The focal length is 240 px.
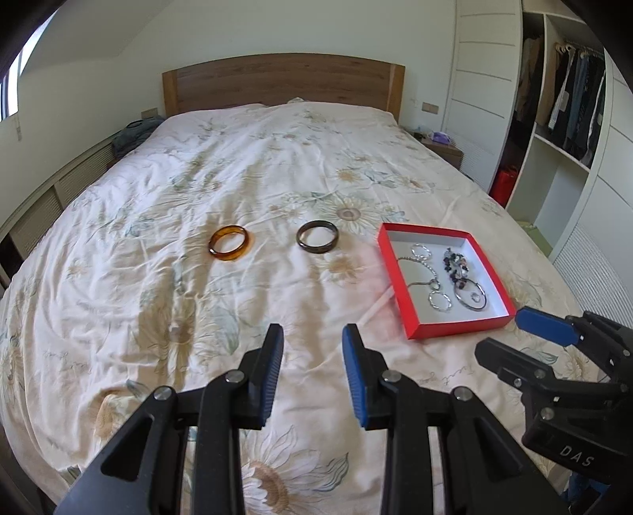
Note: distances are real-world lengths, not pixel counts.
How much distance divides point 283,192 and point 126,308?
422 millimetres

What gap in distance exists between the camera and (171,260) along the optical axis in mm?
358

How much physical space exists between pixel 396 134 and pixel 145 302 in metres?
1.387

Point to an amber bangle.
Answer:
(230, 248)

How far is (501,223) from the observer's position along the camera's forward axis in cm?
50.0

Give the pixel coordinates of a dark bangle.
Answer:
(317, 242)

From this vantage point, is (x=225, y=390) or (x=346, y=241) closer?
(x=225, y=390)

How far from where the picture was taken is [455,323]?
27.2cm

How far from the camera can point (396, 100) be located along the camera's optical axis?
152.5cm

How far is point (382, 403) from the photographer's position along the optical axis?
0.069 meters

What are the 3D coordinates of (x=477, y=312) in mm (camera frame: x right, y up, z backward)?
(271, -75, -330)

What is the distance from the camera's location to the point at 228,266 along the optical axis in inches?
15.05

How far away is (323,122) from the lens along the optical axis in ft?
3.832

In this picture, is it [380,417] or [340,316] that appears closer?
[380,417]

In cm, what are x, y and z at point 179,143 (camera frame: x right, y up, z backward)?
(-66.6, 61.0, -96.1)

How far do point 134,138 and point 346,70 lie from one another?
1664mm

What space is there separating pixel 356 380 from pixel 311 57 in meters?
1.961

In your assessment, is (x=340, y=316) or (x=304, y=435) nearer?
(x=304, y=435)

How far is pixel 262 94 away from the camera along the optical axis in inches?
56.62

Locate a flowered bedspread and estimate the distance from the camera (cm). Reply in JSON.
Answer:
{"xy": [237, 159], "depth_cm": 73.0}
